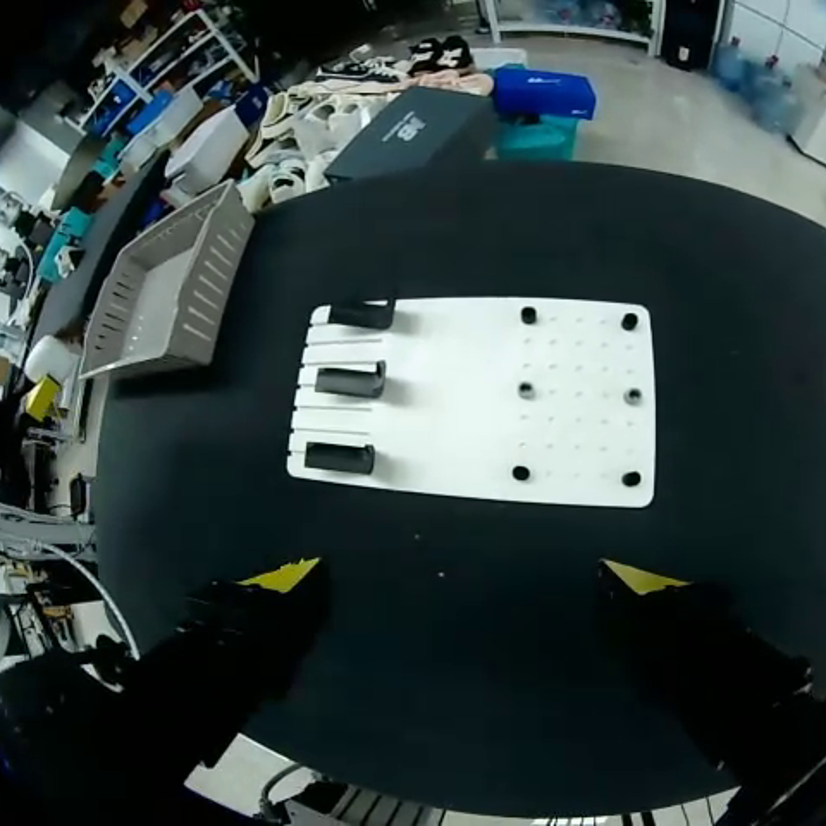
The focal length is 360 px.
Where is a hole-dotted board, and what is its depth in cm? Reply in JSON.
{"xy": [449, 429], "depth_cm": 27.2}
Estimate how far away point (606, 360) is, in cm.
25.7
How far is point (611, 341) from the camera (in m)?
0.258
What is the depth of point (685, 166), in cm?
106.9
